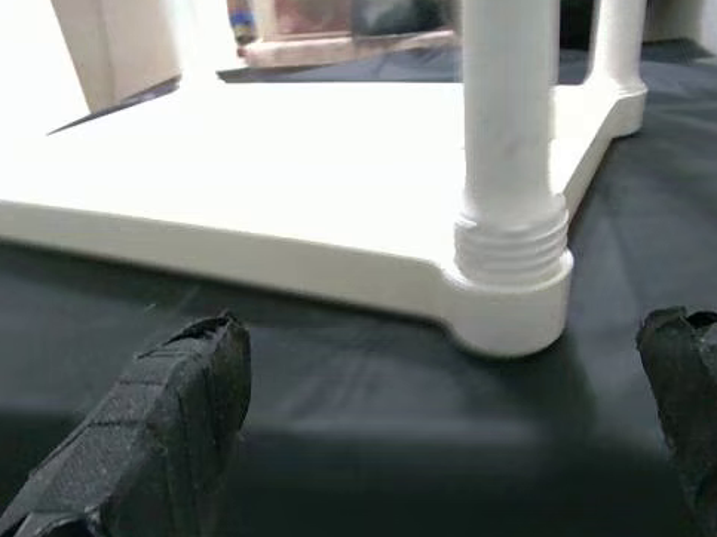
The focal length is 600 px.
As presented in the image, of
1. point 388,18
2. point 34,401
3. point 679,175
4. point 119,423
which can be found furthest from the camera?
point 388,18

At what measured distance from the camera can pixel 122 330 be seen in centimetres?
29.0

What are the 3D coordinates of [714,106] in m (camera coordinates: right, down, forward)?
(0.313, -0.143, 0.505)

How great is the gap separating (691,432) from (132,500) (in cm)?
7.4

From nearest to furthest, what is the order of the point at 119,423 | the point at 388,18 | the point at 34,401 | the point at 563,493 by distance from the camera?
the point at 119,423
the point at 563,493
the point at 34,401
the point at 388,18

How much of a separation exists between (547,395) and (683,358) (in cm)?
13.4

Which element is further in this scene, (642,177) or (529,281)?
(642,177)

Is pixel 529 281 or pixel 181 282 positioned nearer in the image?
pixel 529 281

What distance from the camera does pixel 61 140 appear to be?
0.521m

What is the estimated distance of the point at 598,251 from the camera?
1.003 feet

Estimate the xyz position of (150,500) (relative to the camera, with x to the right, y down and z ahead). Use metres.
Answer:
(-0.023, 0.026, 0.068)

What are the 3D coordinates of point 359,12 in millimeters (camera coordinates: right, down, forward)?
(4, -517, 1206)

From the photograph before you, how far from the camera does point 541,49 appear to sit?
7.17 inches

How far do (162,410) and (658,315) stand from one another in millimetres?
77

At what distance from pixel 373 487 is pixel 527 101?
0.134 meters

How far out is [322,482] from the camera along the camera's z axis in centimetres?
19.7

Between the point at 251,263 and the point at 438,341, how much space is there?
0.104 metres

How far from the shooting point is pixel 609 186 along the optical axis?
38.1cm

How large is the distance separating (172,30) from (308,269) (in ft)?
1.581

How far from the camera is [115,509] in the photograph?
62 millimetres

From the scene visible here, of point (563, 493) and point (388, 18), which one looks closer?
point (563, 493)

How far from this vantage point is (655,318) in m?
0.096

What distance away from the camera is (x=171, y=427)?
0.073 metres
